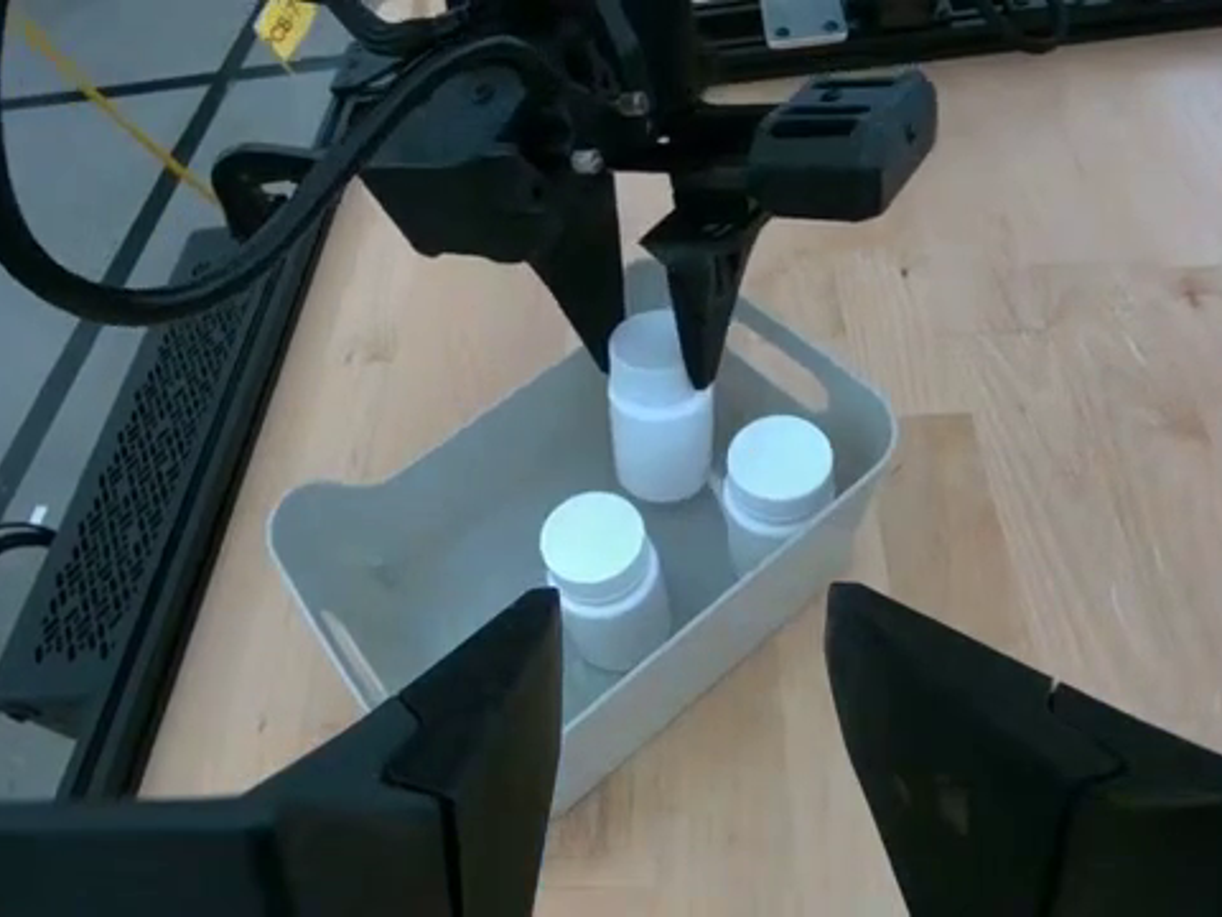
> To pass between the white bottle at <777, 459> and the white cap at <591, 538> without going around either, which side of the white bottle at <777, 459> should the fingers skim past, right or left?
left
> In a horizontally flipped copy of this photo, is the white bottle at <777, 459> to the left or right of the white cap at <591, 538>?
left
